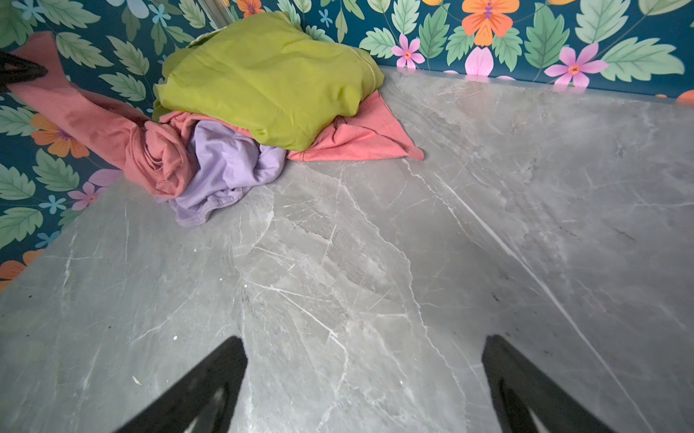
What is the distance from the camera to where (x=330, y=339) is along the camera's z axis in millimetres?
243

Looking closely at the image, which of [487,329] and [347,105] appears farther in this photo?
[347,105]

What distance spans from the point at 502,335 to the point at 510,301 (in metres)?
0.030

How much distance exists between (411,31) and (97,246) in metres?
0.606

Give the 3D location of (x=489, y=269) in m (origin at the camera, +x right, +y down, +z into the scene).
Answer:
(0.125, 0.055, 0.240)

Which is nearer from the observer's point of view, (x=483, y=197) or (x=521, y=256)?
(x=521, y=256)

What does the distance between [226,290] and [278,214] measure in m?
0.108

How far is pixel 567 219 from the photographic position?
246mm

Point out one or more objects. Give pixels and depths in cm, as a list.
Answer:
- cloth (94,120): 28.6 cm

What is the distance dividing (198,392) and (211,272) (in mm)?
287

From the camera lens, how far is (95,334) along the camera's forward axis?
310 millimetres

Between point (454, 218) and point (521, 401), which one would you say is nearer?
point (521, 401)

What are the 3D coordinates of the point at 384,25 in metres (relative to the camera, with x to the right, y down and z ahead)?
(0.037, -0.294, 0.415)

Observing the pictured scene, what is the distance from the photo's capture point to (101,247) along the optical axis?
385 millimetres

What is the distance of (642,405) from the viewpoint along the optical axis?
0.173m

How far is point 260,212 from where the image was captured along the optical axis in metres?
0.343

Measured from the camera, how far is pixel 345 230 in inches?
11.74

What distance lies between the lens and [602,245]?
22.7 cm
